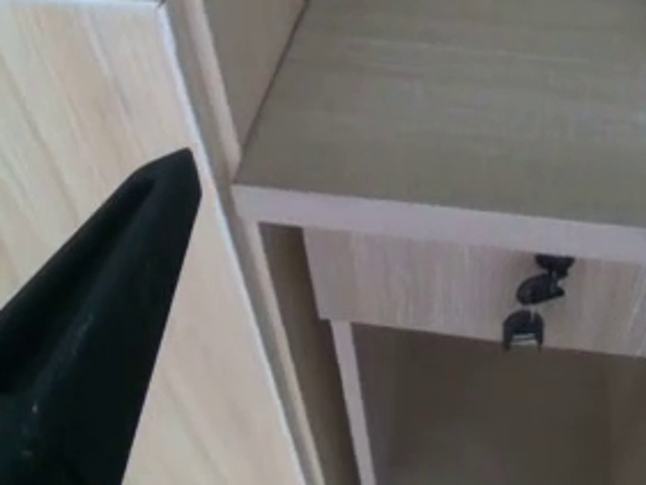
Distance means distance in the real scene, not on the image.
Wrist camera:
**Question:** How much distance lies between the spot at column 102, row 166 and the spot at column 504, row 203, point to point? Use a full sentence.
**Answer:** The distance separating the spot at column 102, row 166 and the spot at column 504, row 203 is roughly 8.3 inches.

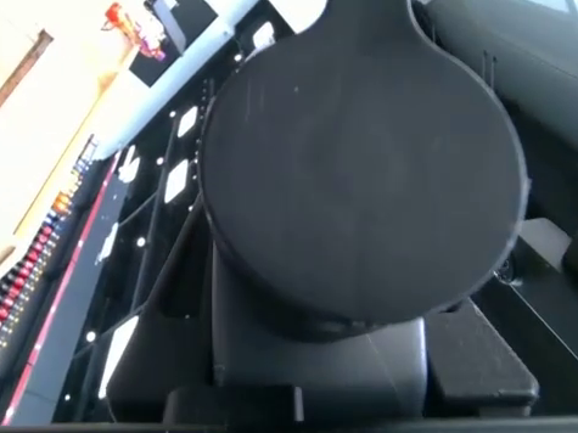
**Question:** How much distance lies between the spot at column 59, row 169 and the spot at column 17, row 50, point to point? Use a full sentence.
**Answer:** The distance separating the spot at column 59, row 169 and the spot at column 17, row 50 is roughly 17.2 inches.

